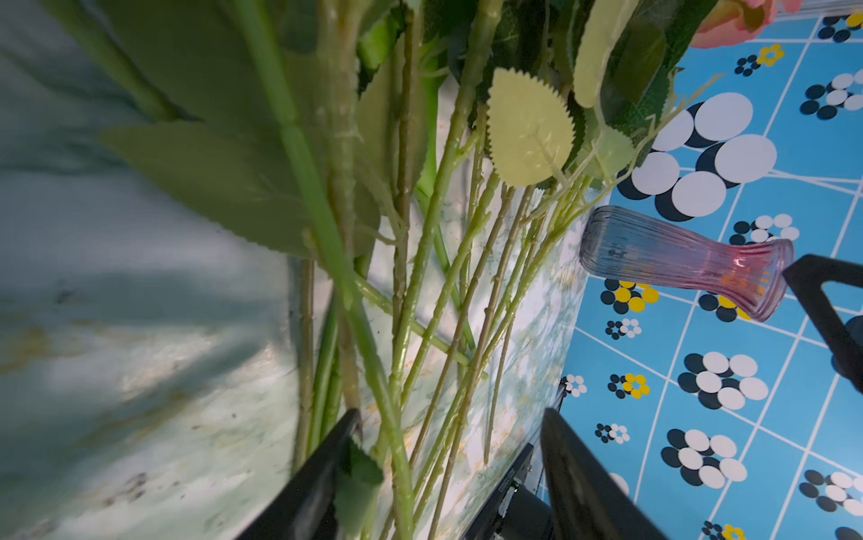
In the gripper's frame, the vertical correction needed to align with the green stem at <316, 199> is 6.6 cm up.
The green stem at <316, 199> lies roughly 7.4 cm from the fingertips.
